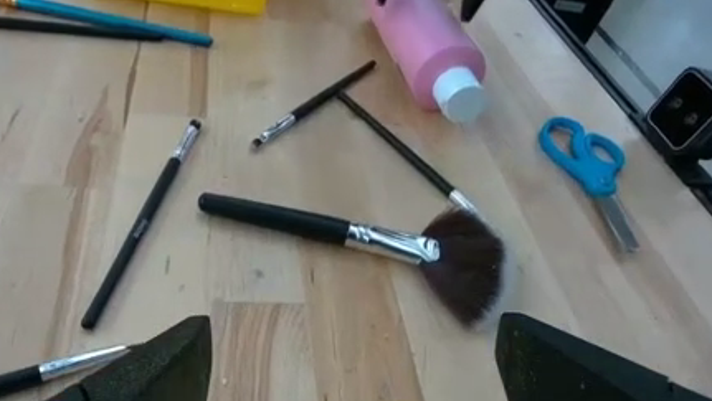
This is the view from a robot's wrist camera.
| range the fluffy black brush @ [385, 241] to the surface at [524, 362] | 6.1 inches |
